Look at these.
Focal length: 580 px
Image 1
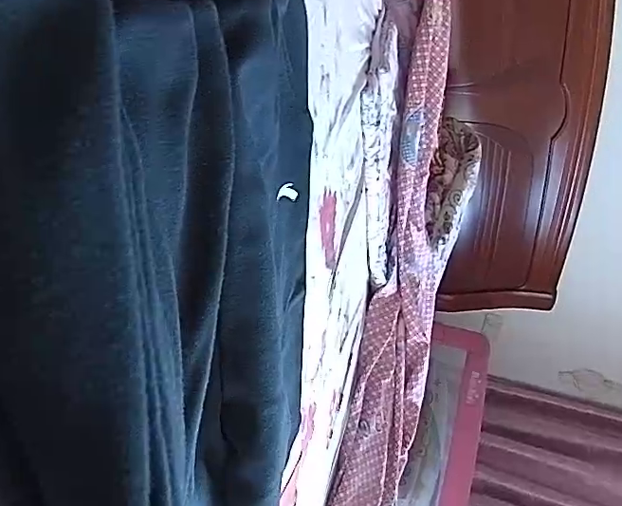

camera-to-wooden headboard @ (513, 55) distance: 1.67 m
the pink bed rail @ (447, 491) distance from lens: 1.80 m
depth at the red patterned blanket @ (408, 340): 1.21 m
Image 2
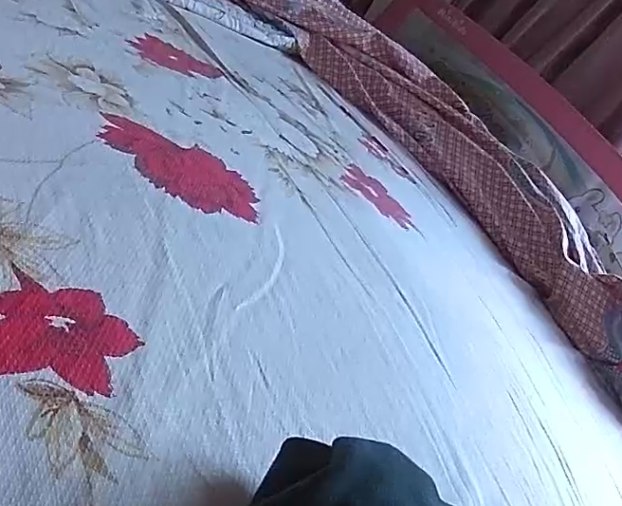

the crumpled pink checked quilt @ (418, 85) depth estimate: 1.11 m
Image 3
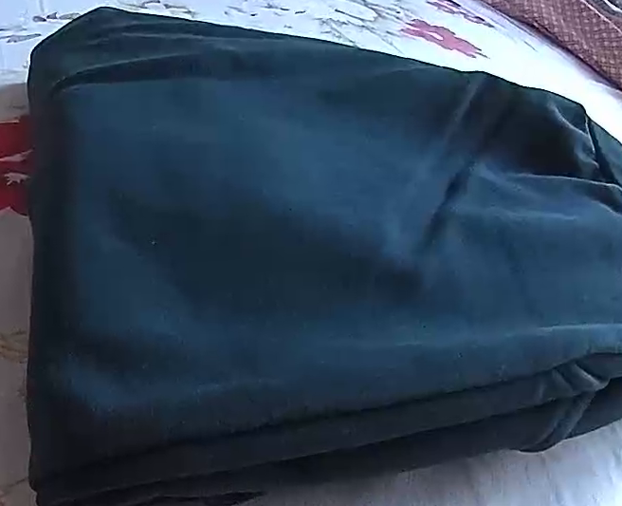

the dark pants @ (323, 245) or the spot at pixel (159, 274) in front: The spot at pixel (159, 274)
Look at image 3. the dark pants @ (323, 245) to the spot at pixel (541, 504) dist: 0.12 m
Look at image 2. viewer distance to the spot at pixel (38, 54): 0.33 m
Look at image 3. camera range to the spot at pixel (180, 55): 0.23 m
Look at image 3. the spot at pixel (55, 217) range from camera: 0.15 m
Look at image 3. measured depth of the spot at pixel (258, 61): 0.25 m
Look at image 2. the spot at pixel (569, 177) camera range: 1.63 m
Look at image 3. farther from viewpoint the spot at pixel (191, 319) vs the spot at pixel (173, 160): The spot at pixel (173, 160)
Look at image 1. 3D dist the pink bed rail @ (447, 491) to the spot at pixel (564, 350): 1.12 m
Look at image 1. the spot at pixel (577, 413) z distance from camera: 2.66 m
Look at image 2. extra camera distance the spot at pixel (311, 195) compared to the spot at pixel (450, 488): 0.17 m
